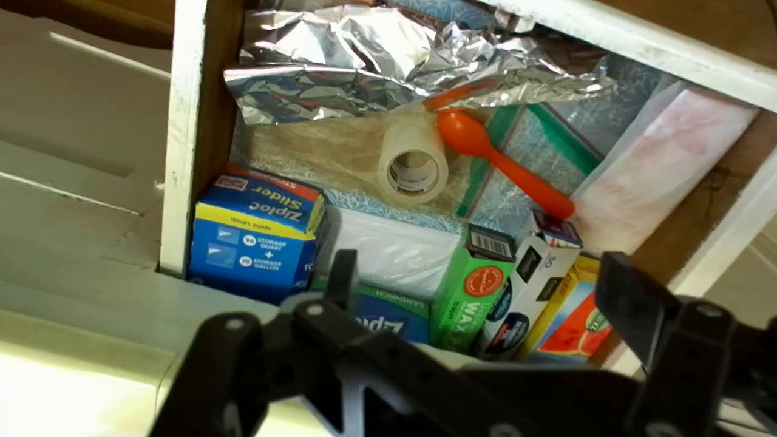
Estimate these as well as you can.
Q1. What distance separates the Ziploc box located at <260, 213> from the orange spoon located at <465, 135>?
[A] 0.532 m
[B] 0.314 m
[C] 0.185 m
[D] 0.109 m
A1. [C] 0.185 m

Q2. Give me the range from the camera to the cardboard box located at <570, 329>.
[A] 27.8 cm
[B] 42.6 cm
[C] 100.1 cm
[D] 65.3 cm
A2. [B] 42.6 cm

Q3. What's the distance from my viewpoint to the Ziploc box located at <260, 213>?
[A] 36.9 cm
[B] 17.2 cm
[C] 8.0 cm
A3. [A] 36.9 cm

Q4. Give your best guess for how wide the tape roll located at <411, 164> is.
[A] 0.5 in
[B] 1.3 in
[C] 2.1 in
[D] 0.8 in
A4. [C] 2.1 in

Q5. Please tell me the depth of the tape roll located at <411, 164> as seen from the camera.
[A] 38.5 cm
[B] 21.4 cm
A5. [A] 38.5 cm

